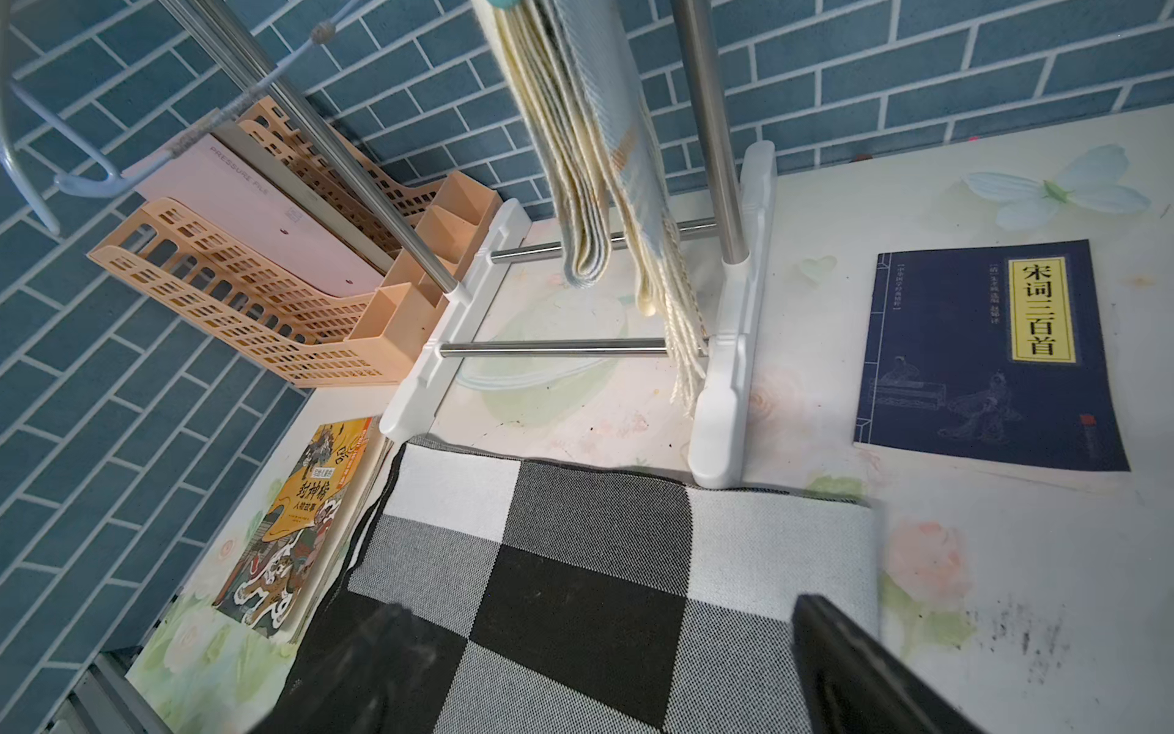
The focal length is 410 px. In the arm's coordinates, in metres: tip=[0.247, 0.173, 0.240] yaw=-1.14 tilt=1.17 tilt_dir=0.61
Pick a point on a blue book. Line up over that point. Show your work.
Blue book: at (984, 383)
Going straight down, the gripper lands at: (735, 689)
Gap right in the picture: about 0.205 m
Gap up in the picture: about 0.162 m
Picture right, in the arm's axes = (cos(yaw), sin(yaw)) = (cos(-1.14), sin(-1.14)) = (0.418, -0.909)
Picture up, in the arm's axes = (-sin(yaw), cos(yaw)) = (0.909, 0.418)
Move = gap right * picture right + gap up * picture up = 0.205 * (0.418, -0.909) + 0.162 * (0.909, 0.418) = (0.233, -0.119) m
New position = tip + move = (0.247, 0.173) + (0.233, -0.119) = (0.480, 0.054) m
Distance to move = sqrt(0.233^2 + (-0.119)^2) = 0.262 m
Lined up already (within 0.02 m)? 0.262 >= 0.02, so no
